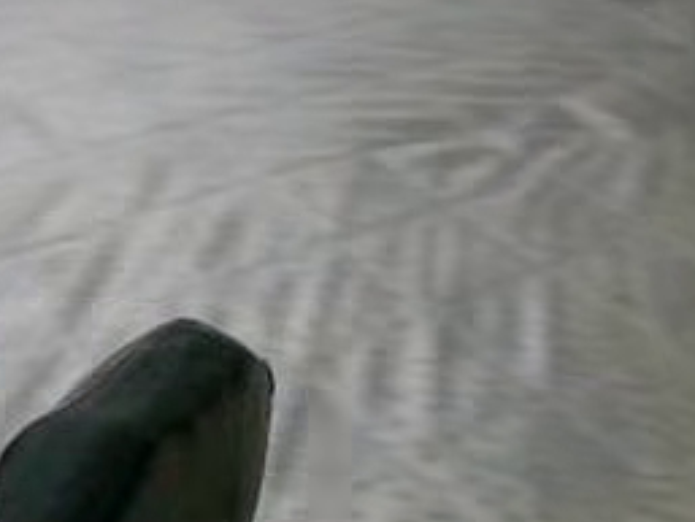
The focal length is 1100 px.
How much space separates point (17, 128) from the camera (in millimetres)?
874

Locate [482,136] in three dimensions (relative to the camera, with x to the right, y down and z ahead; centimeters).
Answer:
(11.0, -9.9, 88.0)

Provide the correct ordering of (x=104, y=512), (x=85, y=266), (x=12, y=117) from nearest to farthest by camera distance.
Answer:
(x=104, y=512), (x=85, y=266), (x=12, y=117)

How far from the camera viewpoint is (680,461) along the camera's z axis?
1.951 feet

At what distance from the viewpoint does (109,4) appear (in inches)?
41.67

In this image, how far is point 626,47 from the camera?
101.6 cm

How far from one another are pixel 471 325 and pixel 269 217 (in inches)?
6.89

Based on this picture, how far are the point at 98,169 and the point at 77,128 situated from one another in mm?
62

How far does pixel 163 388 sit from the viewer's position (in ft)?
0.27

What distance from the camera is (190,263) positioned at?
29.14 inches

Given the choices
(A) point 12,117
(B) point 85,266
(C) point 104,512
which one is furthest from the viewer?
(A) point 12,117

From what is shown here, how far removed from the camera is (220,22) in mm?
1030

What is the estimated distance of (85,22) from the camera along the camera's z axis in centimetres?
102.6

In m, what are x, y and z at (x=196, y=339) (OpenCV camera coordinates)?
(-0.013, 0.007, 0.097)

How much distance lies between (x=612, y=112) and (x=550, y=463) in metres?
0.42

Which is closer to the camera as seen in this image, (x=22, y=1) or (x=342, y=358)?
(x=342, y=358)

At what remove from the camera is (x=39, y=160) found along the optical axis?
83.9 centimetres

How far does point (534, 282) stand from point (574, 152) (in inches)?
7.05

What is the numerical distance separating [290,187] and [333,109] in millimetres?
121

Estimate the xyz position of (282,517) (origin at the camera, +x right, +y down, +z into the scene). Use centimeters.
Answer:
(-3.2, 13.1, 56.5)

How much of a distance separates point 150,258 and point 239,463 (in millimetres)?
659

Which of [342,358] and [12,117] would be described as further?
[12,117]
